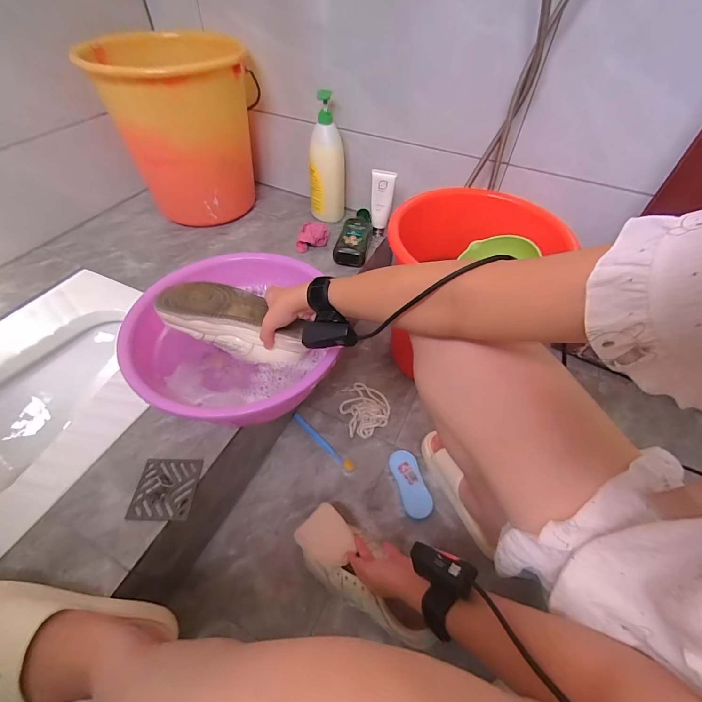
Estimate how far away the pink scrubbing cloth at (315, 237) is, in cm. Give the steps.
Edge pixels: (297, 238), (329, 238)
Actual span across the view ≈ 8.0 cm
Span in the image = 329 - 297 = 32 px
Focal length ≈ 350 px
Depth = focal length · actual span / span in the image = 350 · 8.0 / 32 = 87.5 cm
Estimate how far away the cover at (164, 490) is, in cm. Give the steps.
Edge pixels: (126, 519), (203, 461)
Actual span across the view ≈ 14.2 cm
Span in the image = √((203 - 126)² + (519 - 461)²) = 96 px
Depth = focal length · actual span / span in the image = 350 · 14.2 / 96 = 51.8 cm
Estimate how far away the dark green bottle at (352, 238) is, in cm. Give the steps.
Edge pixels: (360, 208), (347, 266)
Actual span across the view ≈ 15.4 cm
Span in the image = √((360 - 347)² + (266 - 208)²) = 59 px
Depth = focal length · actual span / span in the image = 350 · 15.4 / 59 = 91.4 cm
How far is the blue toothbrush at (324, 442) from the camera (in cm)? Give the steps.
Edge pixels: (293, 415), (353, 470)
Actual span across the view ≈ 17.5 cm
Span in the image = √((353 - 293)² + (470 - 415)²) = 81 px
Depth = focal length · actual span / span in the image = 350 · 17.5 / 81 = 75.6 cm
